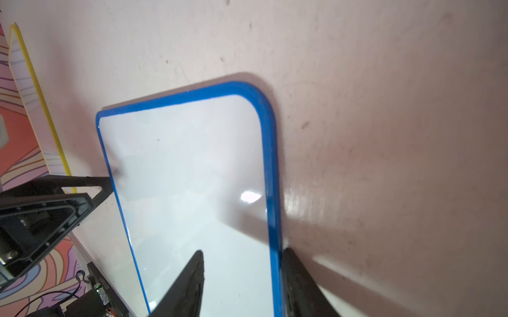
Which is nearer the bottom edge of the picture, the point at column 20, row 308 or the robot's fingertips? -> The point at column 20, row 308.
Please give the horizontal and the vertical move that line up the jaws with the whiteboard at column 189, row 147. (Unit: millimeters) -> 38 millimeters to the left / 42 millimeters up.
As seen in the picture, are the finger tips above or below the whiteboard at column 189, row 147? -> Below.
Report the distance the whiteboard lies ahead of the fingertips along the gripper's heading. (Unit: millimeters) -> 45 millimeters.
